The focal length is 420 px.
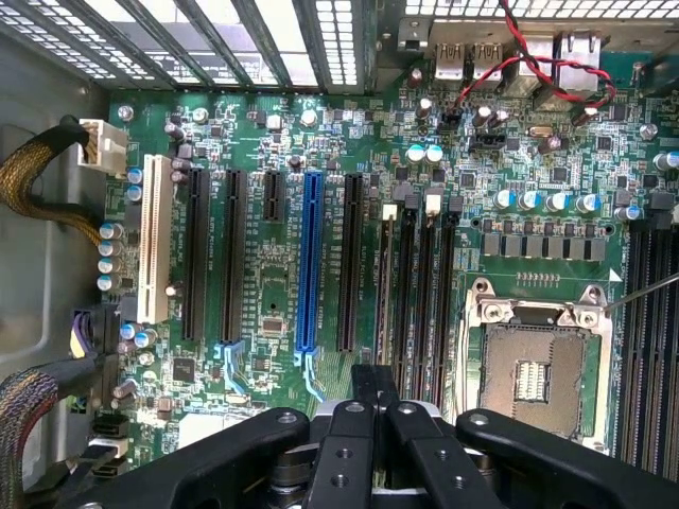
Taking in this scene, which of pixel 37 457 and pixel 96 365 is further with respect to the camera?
pixel 37 457

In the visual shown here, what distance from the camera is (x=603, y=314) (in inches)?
8.17

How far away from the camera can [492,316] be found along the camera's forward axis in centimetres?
20.9

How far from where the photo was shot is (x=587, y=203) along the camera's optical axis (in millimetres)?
202

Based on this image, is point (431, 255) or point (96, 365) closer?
point (96, 365)

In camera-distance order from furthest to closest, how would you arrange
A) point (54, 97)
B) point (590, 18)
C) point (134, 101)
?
point (134, 101)
point (54, 97)
point (590, 18)

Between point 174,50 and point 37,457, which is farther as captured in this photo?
point 37,457

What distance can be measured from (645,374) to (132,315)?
0.27 meters

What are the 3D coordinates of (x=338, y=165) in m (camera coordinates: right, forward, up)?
(0.000, 0.218, 0.049)

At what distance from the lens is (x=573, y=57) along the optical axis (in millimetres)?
181

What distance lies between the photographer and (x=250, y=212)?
22.2cm

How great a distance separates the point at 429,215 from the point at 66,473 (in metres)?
0.23

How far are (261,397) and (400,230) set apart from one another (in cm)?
11.5

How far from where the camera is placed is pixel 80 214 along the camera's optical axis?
0.21 m

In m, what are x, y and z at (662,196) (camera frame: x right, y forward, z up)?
(0.158, 0.202, 0.031)

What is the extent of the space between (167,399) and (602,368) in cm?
22.8

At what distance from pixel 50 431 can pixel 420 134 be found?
0.800ft

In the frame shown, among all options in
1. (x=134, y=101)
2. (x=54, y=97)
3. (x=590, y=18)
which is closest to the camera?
(x=590, y=18)

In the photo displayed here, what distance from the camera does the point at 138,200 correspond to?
0.721 feet

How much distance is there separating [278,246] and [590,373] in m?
0.17

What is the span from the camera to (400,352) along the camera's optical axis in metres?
0.21

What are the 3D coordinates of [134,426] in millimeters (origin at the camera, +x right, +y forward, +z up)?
(-113, 228, -92)

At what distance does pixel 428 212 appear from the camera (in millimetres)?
198
